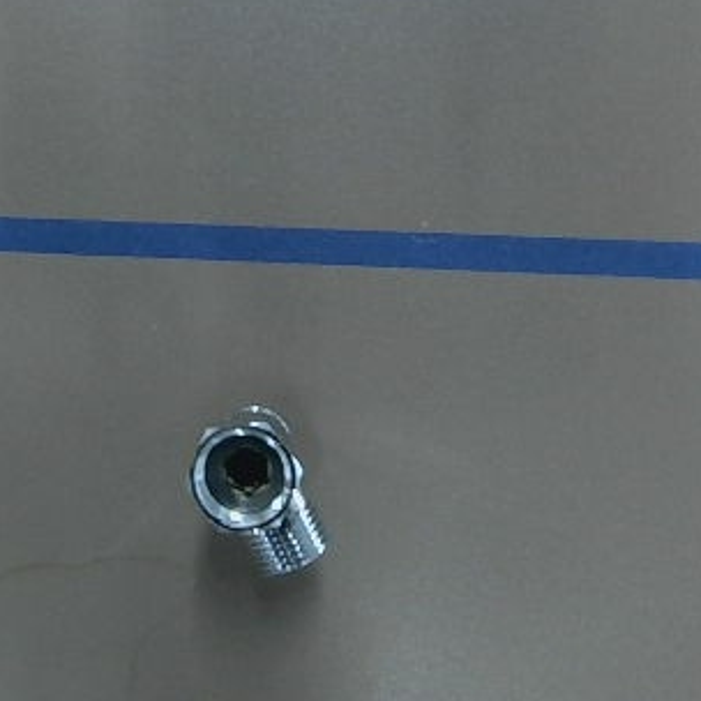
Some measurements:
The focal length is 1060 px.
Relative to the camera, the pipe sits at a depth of 25 centimeters.
